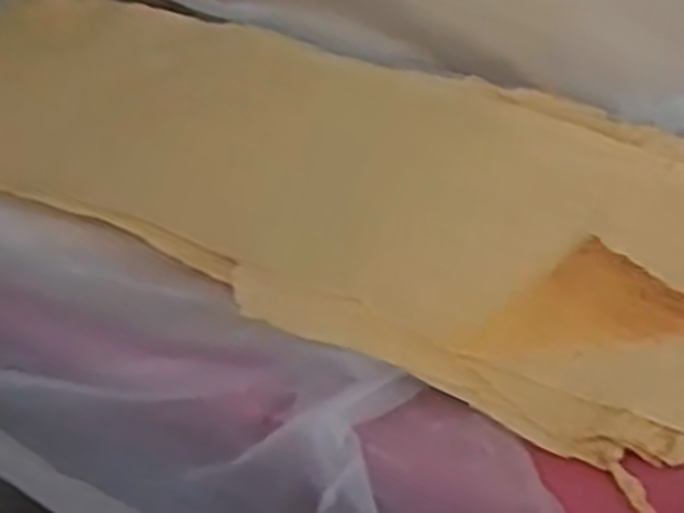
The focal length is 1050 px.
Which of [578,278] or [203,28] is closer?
[578,278]

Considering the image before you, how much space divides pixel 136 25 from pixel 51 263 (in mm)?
227

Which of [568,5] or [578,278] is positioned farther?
[568,5]

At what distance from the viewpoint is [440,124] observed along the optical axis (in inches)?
33.87

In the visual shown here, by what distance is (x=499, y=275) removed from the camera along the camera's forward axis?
0.77 meters

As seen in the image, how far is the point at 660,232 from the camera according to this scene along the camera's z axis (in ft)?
2.59

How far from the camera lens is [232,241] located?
2.528 feet

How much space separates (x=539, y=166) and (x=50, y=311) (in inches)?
16.71

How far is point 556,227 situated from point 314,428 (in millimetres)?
247

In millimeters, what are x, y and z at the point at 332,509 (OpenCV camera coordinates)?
(-6, 169, 702)

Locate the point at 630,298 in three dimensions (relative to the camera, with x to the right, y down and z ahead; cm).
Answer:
(21.1, 3.1, 74.6)

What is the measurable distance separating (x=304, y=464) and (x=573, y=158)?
33.0 cm

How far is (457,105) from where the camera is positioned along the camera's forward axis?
2.865 ft

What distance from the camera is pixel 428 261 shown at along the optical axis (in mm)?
781

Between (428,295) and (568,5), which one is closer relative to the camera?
(428,295)

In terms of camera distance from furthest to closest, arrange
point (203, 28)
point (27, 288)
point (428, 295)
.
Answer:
1. point (203, 28)
2. point (27, 288)
3. point (428, 295)

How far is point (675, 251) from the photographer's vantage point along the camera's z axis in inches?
30.72

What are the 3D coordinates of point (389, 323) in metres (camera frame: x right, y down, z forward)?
(0.034, 0.048, 0.745)

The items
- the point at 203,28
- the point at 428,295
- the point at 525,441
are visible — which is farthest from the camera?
the point at 203,28

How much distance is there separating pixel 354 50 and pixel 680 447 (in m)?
0.49

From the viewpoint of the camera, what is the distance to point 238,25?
1017 mm

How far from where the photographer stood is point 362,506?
2.264 ft

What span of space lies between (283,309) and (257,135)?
0.16 meters
